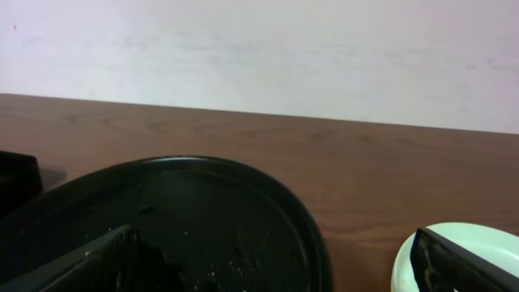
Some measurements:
**Question:** How far away from the fingertips is the pale mint-white plate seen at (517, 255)? A rough figure will do.
**Answer:** 316 mm

